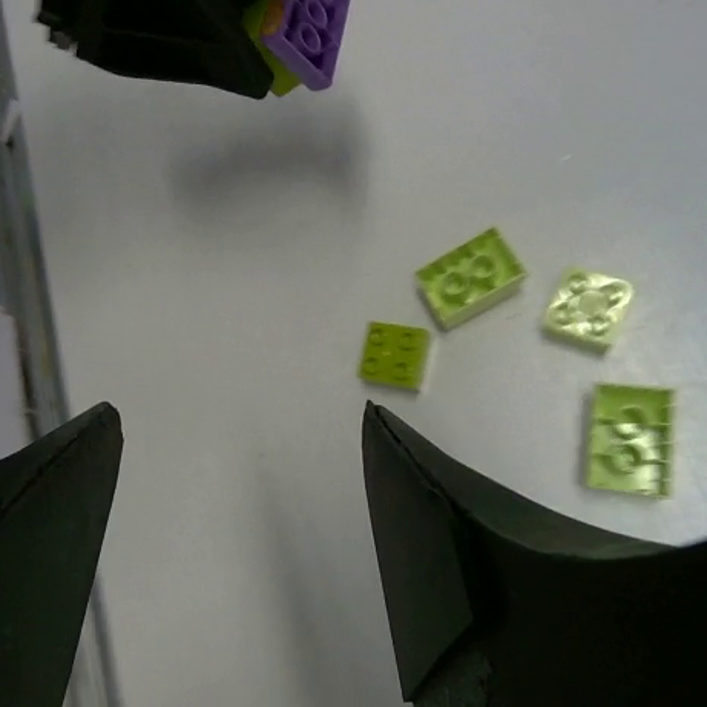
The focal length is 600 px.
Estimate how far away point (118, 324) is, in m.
0.426
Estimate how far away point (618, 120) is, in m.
0.309
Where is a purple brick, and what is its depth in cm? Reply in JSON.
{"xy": [302, 31], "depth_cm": 25.7}
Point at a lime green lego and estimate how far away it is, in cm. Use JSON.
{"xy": [479, 273], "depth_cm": 30.7}
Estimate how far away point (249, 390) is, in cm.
37.0
